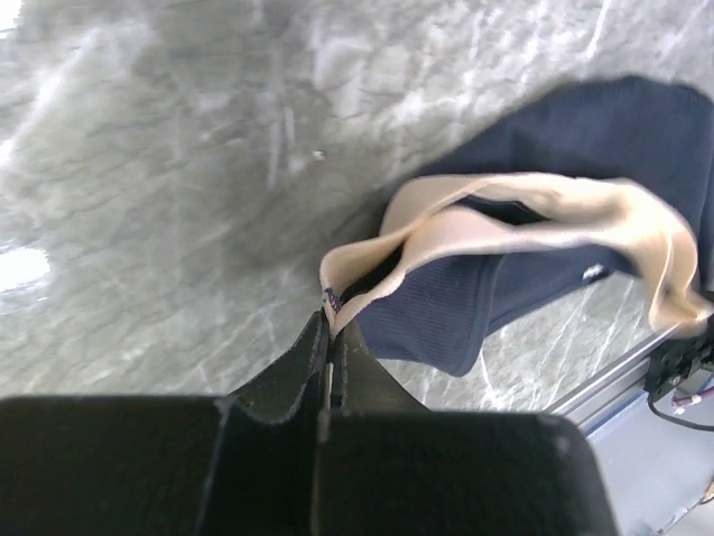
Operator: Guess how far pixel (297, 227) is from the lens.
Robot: Approx. 7.0 in.
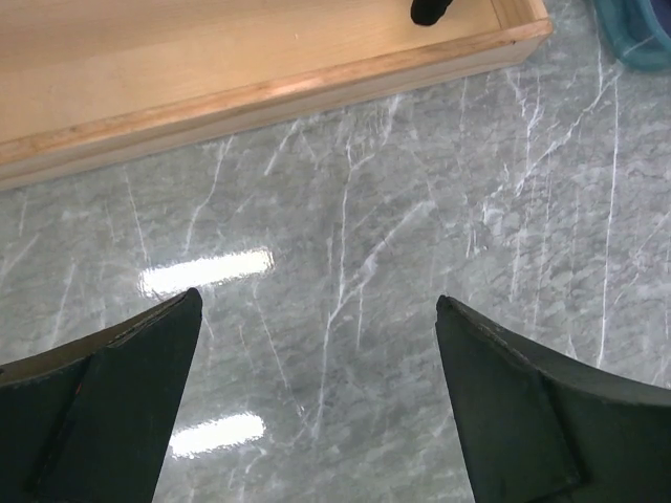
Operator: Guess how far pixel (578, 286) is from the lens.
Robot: Approx. 16.8 in.
